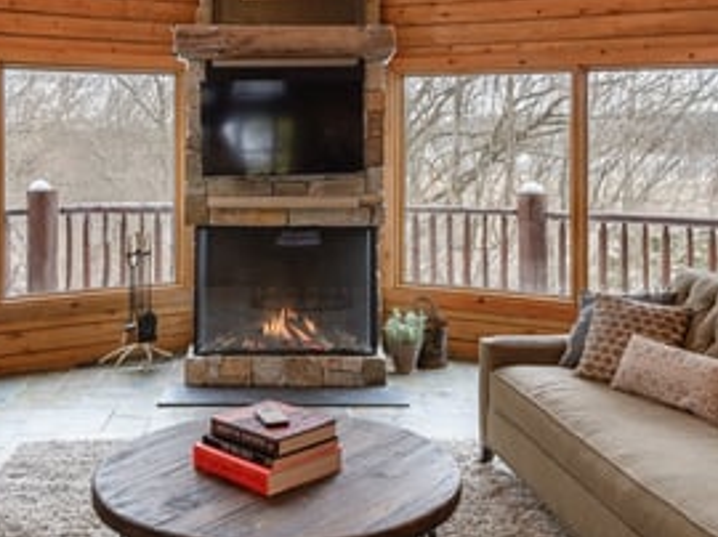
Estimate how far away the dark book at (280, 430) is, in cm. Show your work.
Opposite edges: (211, 417), (333, 437)
Actual span: about 36.2 cm
Apparent span = sqrt((333 - 211)^2 + (437 - 417)^2) = 124 px
Focal length: about 830 px
Depth = focal length * actual span / apparent span = 830 * 36.2 / 124 = 242.3 cm
